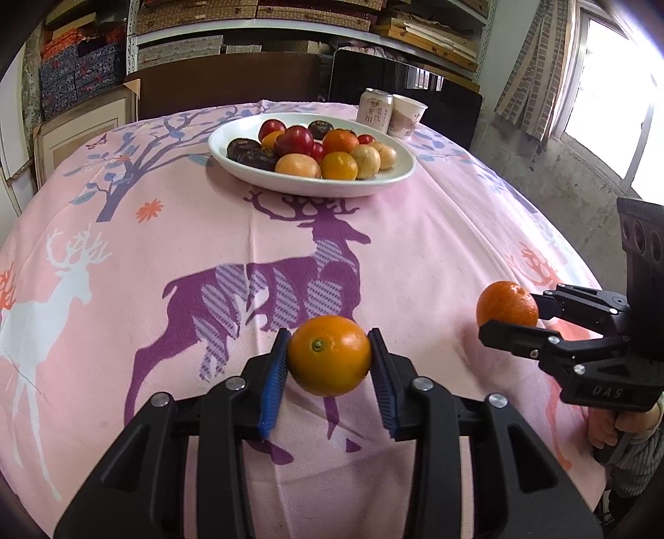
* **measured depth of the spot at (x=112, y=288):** 5.6 inches
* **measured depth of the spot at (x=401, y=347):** 6.1 inches
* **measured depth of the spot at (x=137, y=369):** 4.4 inches
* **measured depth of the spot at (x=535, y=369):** 5.8 inches
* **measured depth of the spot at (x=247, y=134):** 12.4 inches
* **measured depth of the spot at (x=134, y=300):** 5.5 inches
